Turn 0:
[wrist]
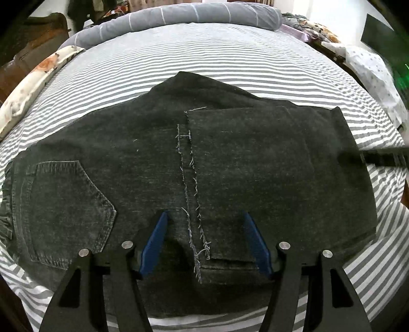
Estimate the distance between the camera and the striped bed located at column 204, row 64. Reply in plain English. The striped bed located at column 204, row 64 is at a depth of 9.5 inches.
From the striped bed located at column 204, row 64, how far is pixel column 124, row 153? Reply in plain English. The straight-line distance between the striped bed located at column 204, row 64 and pixel column 124, row 153 is 8.8 inches.
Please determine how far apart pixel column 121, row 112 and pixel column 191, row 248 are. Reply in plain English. Straight-line distance, pixel column 121, row 112 to pixel column 191, row 248: 5.9 inches.
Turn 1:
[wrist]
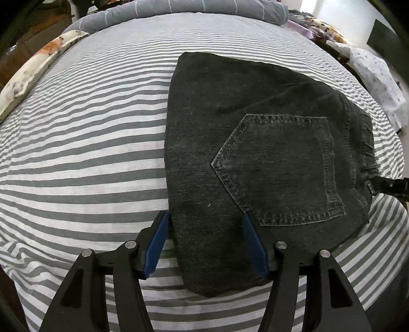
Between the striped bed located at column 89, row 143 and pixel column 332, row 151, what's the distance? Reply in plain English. The distance from the striped bed located at column 89, row 143 to pixel column 332, row 151 is 10.4 inches.
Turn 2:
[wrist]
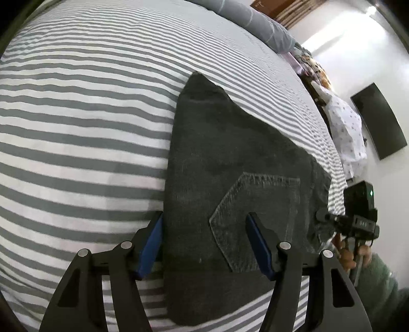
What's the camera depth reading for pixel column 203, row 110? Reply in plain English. Relative to the camera, pixel column 203, row 110 sits at a depth of 6.0 inches.
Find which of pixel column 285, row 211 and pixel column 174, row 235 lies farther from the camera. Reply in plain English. Between pixel column 285, row 211 and pixel column 174, row 235, the greater distance from the camera belongs to pixel column 285, row 211.
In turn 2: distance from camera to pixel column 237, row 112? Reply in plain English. The estimated depth of pixel column 237, row 112 from the camera is 6.8 inches.
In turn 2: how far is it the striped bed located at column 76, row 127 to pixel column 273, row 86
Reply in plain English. As the crow flies, the striped bed located at column 76, row 127 to pixel column 273, row 86 is 18.0 inches.
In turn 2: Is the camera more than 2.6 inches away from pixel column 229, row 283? yes
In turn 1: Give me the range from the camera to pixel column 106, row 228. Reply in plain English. The depth at pixel column 106, row 228 is 4.1 inches.
